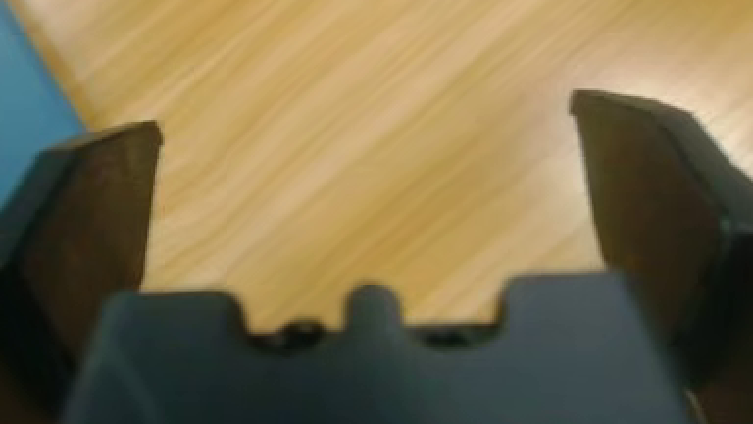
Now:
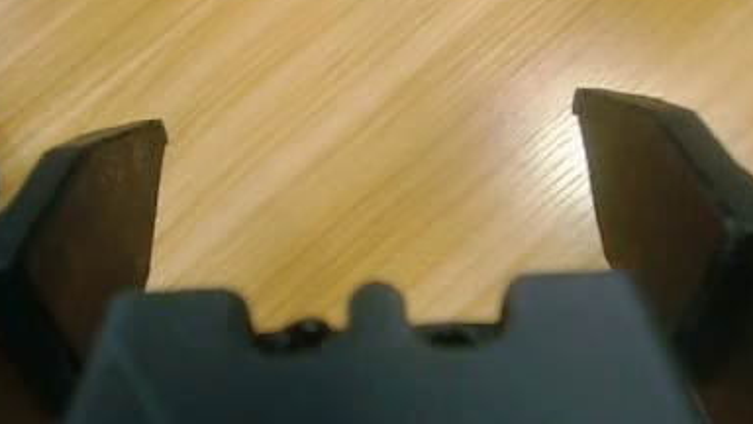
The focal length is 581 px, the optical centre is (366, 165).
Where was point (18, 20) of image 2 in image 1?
[117, 19]
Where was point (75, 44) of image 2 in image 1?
[165, 40]
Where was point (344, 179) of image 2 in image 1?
[403, 161]
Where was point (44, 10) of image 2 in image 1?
[138, 11]
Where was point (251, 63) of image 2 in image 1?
[320, 56]
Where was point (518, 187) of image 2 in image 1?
[568, 170]
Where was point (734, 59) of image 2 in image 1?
out of view
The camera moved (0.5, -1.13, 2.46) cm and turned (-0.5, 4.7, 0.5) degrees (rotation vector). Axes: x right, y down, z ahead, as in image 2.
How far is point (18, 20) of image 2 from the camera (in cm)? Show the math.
Same point in image 1: (117, 19)
Lens distortion: small
Corrected for the turn = (117, 19) rotated by (0.5, -4.7, -0.5) degrees = (56, 10)
Disparity in x = 56 - 18 = 38 px
Pixels from centre = 56 - 366 = -310 px
Depth = (focal length × move right - pixels from centre × move ahead) / disparity = (581 × 0.5 - (-310) × 2.46) / 38 = (290.5 - (-762.6)) / 38 = 1053.1 / 38 = 27.7 cm
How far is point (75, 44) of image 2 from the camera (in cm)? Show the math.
Same point in image 1: (165, 40)
Lens distortion: small
Corrected for the turn = (165, 40) rotated by (0.5, -4.7, -0.5) degrees = (108, 33)
Disparity in x = 108 - 75 = 33 px
Pixels from centre = 108 - 366 = -258 px
Depth = (focal length × move right - pixels from centre × move ahead) / disparity = (581 × 0.5 - (-258) × 2.46) / 33 = (290.5 - (-634.68)) / 33 = 925.18 / 33 = 28.0 cm
